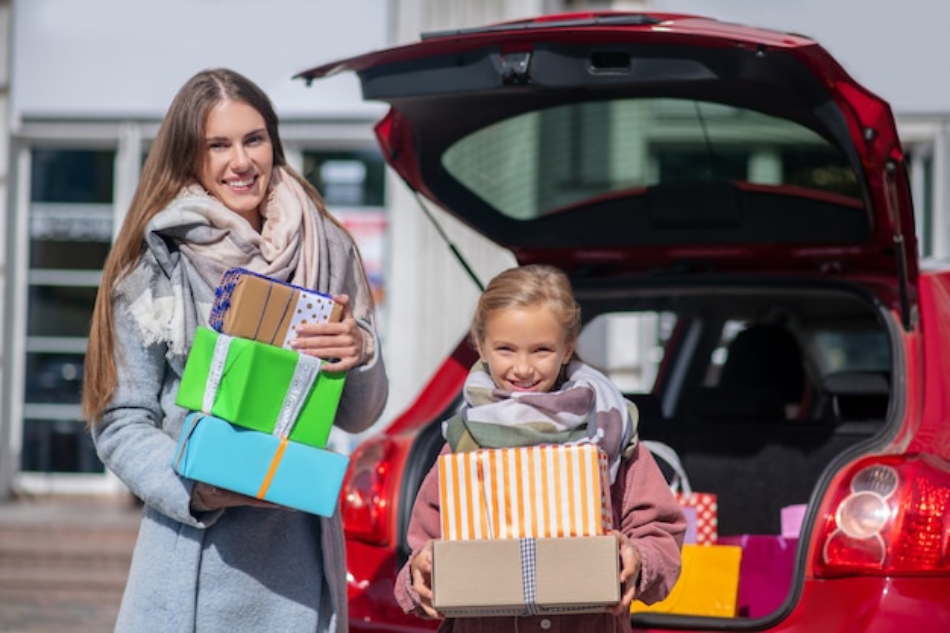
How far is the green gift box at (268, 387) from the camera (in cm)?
505.9
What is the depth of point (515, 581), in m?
4.875
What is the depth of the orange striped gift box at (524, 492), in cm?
494.9
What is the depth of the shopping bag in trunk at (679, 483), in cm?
762.1
